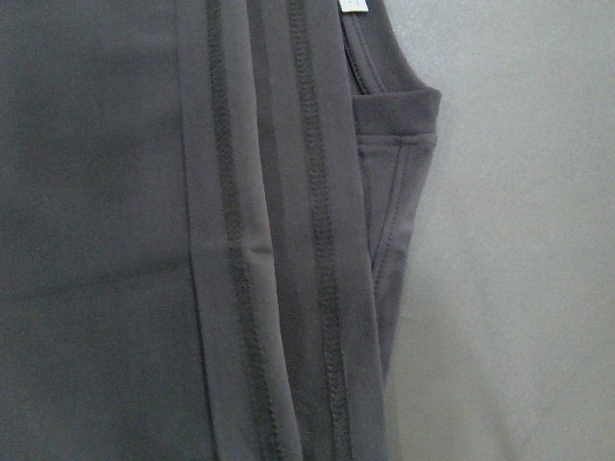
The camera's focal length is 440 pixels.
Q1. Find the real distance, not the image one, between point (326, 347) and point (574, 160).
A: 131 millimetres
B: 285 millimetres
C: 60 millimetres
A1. A

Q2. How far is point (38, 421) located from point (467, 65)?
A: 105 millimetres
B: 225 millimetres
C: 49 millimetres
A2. B

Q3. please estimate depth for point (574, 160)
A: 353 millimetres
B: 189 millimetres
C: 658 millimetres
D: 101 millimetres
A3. B

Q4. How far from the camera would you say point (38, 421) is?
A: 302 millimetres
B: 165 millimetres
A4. B

